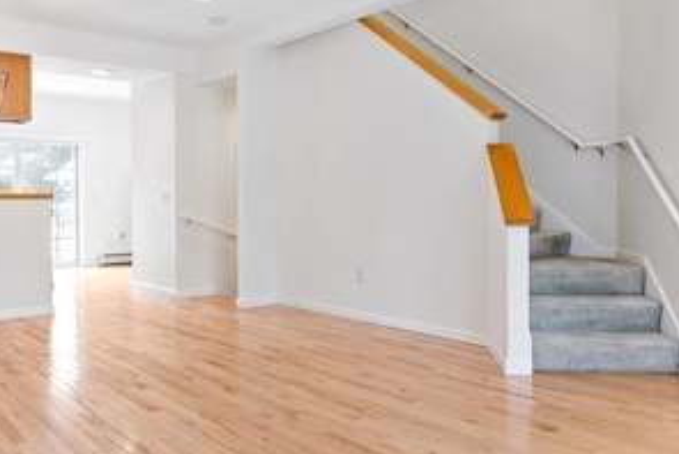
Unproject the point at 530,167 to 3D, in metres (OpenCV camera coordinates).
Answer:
(1.70, -0.54, 5.69)

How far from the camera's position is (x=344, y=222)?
5.88 m

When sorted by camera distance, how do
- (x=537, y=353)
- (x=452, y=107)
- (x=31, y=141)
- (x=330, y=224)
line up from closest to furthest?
(x=537, y=353), (x=452, y=107), (x=330, y=224), (x=31, y=141)

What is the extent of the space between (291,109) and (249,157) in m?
0.65

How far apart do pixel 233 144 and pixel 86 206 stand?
4652 millimetres

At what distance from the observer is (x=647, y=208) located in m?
4.52

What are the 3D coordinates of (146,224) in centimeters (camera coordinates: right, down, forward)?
(-228, -3, 726)

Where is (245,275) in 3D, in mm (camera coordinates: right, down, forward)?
(-978, 494, 6363)

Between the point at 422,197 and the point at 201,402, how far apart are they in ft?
8.55

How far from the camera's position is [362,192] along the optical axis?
5.68 metres

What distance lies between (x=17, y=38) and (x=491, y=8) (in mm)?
4413

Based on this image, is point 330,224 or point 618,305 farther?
point 330,224

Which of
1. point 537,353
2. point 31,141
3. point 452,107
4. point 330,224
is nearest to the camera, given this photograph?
point 537,353

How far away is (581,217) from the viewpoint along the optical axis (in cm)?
535

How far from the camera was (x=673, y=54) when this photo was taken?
408 cm

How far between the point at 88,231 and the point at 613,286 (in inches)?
349

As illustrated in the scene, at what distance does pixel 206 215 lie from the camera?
7.01 m

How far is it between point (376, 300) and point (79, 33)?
3.89 meters

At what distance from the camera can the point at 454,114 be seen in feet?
16.1

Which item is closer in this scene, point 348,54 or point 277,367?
point 277,367

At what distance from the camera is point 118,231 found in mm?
11083

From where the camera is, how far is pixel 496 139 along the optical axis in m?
4.69

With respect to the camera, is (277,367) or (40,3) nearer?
(277,367)
